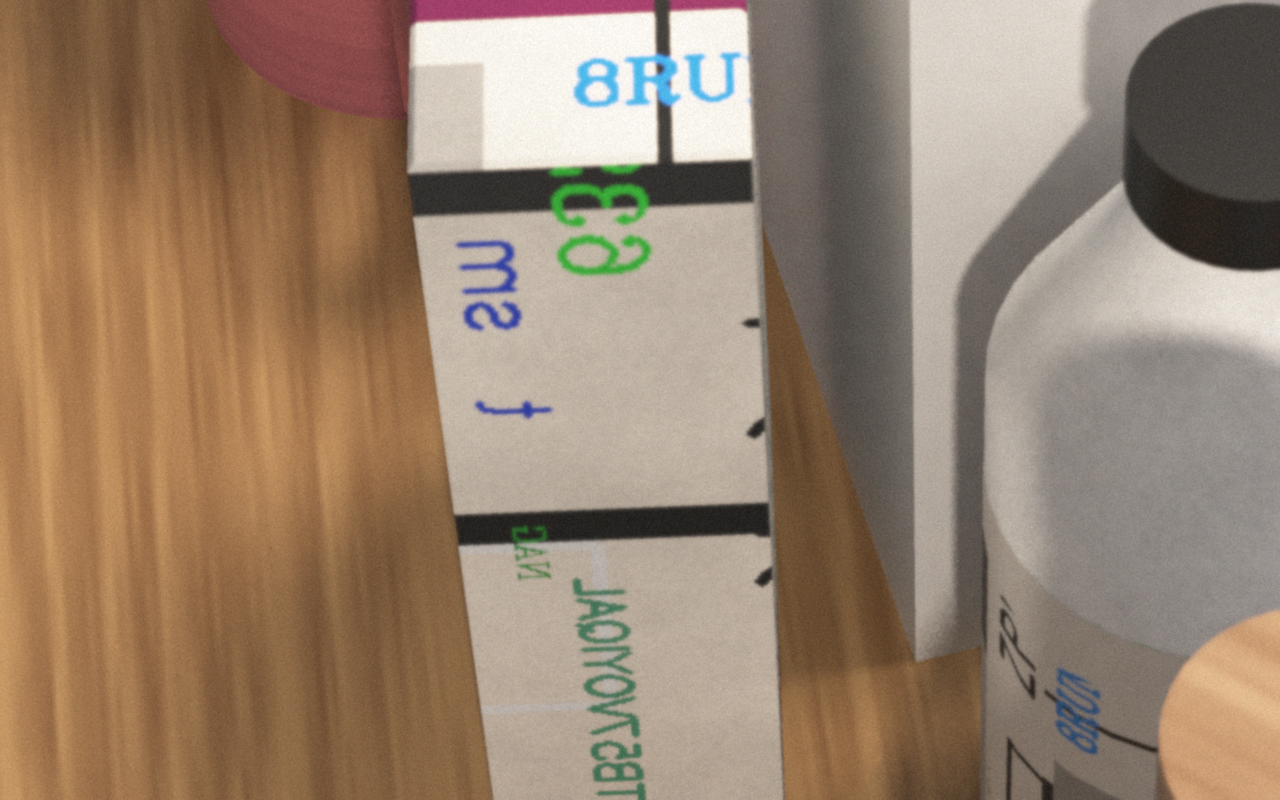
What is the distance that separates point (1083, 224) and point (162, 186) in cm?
23.4

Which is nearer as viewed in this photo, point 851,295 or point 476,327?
point 476,327

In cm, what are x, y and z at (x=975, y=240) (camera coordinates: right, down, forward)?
(4.5, -2.1, 65.7)

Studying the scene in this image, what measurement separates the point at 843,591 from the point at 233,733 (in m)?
0.09

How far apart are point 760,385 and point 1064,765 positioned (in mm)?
74

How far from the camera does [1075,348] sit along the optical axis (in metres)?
0.59

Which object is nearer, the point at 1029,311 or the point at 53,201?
the point at 1029,311

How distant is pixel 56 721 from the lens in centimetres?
73.5

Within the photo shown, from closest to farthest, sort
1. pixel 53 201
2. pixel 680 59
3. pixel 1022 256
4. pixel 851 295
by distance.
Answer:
pixel 680 59
pixel 1022 256
pixel 851 295
pixel 53 201

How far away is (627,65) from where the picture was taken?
1.898 feet

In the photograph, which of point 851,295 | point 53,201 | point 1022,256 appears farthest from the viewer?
point 53,201

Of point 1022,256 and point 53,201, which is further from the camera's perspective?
point 53,201

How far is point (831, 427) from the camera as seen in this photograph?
0.76 meters

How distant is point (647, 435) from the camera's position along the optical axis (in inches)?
24.15

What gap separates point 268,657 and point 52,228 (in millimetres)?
93

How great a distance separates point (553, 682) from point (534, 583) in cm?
2.3

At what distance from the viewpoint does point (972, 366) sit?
67.9cm

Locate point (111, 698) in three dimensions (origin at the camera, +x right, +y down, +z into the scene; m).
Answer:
(-0.079, 0.045, 0.737)

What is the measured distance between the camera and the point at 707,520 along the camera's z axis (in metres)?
0.63

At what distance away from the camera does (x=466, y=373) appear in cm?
60.3

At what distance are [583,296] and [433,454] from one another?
174 mm

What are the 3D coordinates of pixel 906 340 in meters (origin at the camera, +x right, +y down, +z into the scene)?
(0.037, -0.008, 0.676)

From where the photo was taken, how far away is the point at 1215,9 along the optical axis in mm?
578
